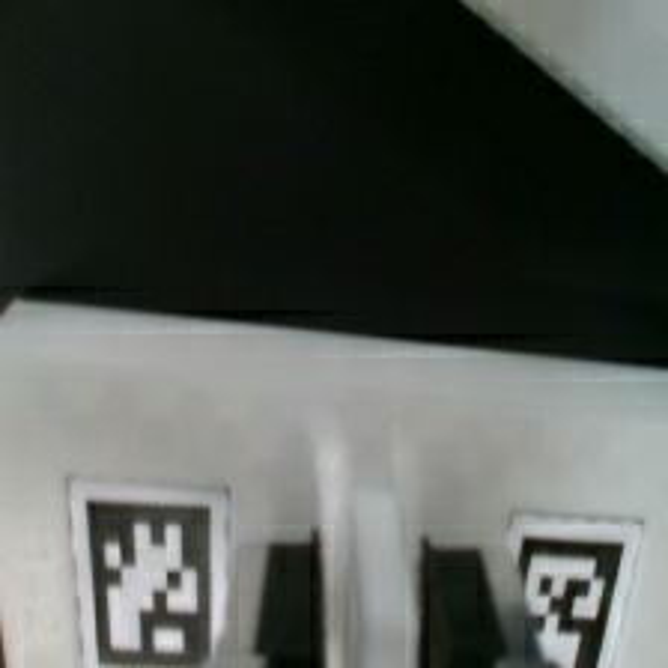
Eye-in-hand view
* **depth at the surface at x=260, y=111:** 3.1 in
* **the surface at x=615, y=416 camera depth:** 2.8 in
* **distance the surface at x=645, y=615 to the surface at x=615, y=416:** 1.0 in
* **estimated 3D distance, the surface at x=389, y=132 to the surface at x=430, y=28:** 0.5 in
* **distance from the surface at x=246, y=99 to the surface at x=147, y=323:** 1.1 in
